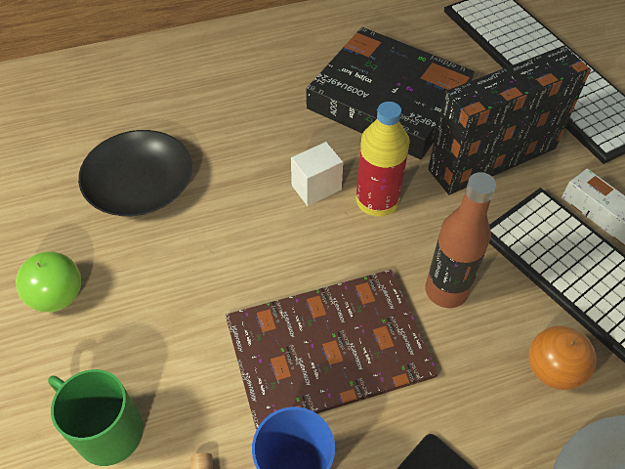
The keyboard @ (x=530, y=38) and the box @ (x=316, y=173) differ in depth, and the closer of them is the box.
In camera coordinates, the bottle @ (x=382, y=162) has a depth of 35.2 in.
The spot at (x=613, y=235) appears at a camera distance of 38.2 in.
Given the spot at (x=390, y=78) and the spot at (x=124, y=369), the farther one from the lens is the spot at (x=390, y=78).
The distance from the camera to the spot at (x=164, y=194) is 39.7 in.
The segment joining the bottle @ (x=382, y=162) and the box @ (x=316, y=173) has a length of 4.2 in.
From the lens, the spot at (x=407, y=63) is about 43.9 in away.
